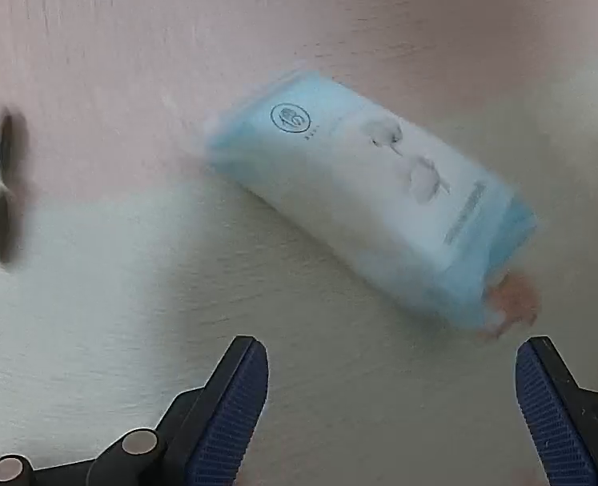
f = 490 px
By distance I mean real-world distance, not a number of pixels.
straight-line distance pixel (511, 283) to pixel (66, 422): 25.0cm
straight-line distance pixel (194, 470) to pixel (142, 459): 0.9cm
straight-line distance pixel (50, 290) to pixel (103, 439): 7.8cm
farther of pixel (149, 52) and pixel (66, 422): pixel (149, 52)
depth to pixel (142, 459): 7.7cm
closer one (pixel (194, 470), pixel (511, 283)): pixel (194, 470)
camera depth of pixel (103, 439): 19.3cm
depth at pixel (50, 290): 22.4cm
